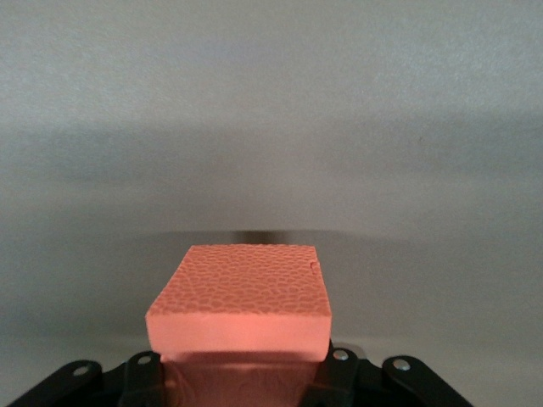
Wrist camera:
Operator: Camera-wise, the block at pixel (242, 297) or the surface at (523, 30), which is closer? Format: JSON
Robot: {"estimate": "block at pixel (242, 297)"}
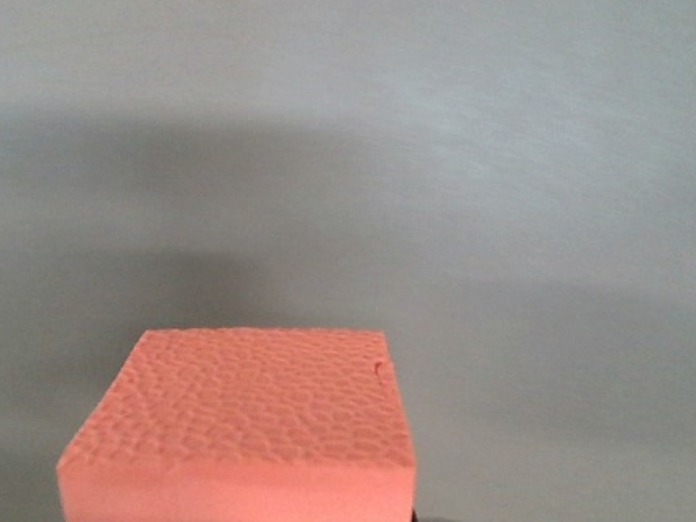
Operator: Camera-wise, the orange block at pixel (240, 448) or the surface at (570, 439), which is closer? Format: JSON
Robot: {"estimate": "orange block at pixel (240, 448)"}
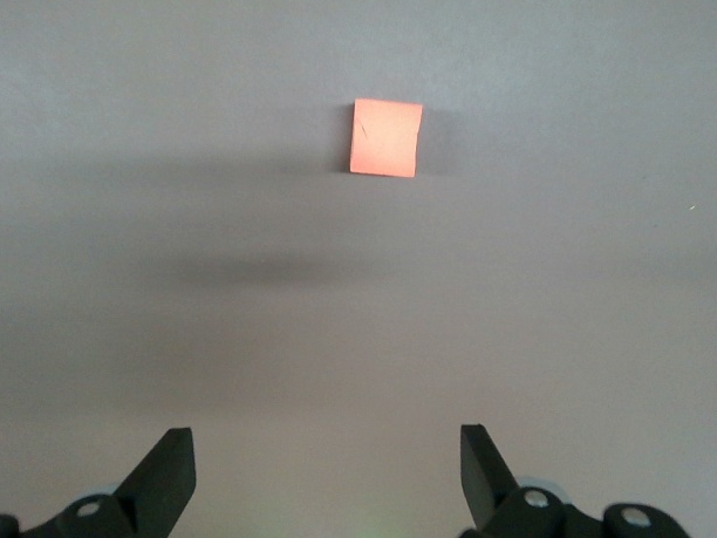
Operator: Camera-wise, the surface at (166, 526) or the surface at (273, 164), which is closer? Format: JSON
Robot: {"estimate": "surface at (166, 526)"}
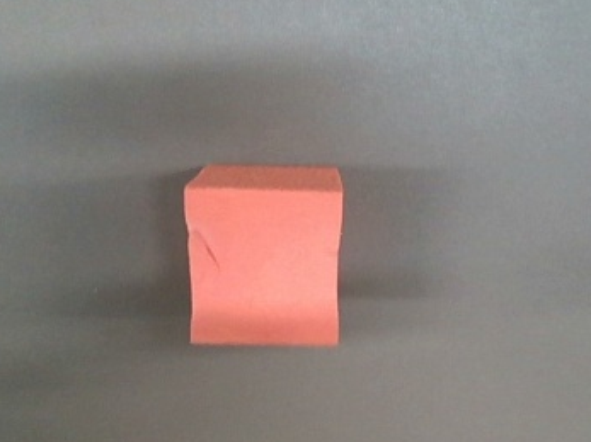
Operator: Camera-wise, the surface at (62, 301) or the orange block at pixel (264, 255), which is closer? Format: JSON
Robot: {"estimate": "orange block at pixel (264, 255)"}
